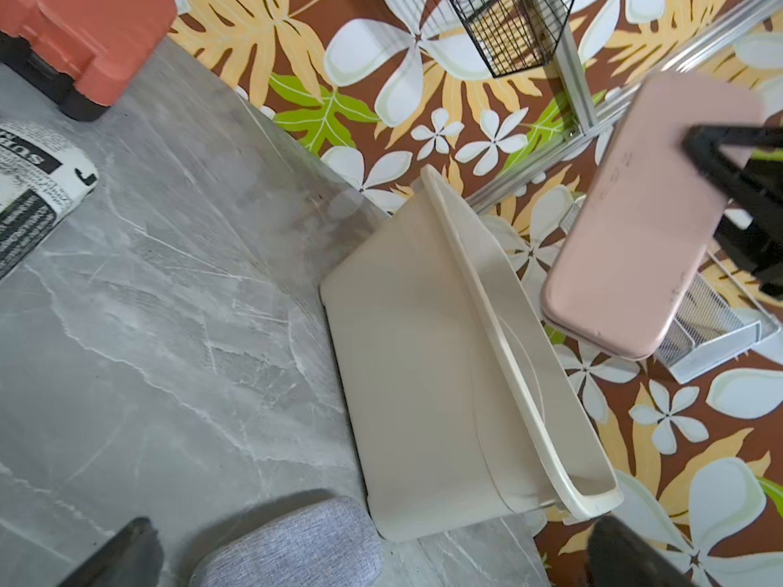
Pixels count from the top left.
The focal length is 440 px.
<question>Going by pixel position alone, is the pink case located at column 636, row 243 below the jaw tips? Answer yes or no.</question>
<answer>No.</answer>
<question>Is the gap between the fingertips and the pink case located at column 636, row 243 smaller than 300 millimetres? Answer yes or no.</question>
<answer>Yes.</answer>
